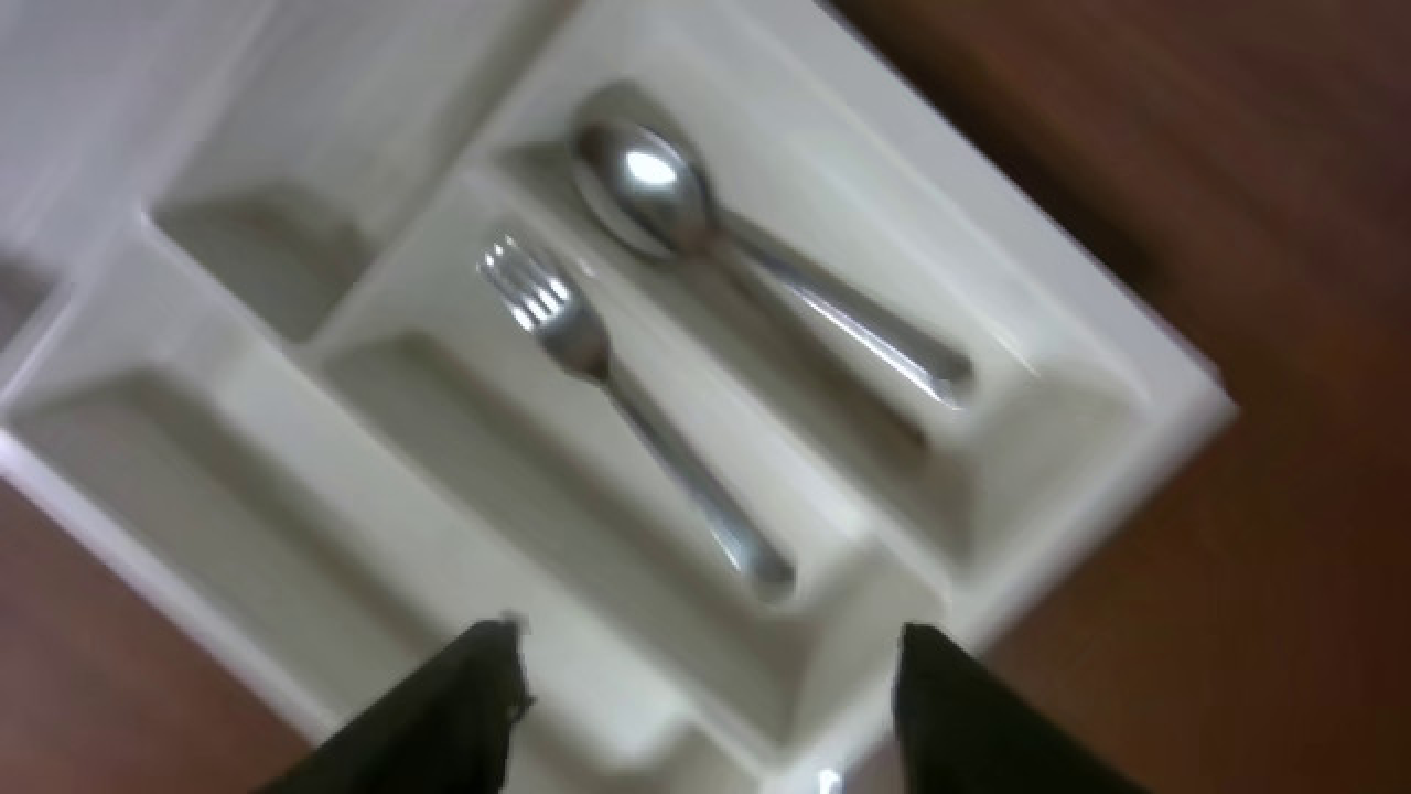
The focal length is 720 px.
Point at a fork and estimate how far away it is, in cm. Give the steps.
Position in the image: (545, 301)
Edge pixels: (495, 243), (793, 585)
Apparent size = √((793 - 495)² + (585 - 243)²) = 454 px
Real size ≈ 19.2 cm
Distance = focal length · real size / apparent size = 720 · 19.2 / 454 = 30.4 cm
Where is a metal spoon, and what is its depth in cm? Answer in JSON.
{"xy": [640, 168], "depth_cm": 27.5}
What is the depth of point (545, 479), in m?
0.309
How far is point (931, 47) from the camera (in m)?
0.290
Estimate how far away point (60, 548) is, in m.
0.329
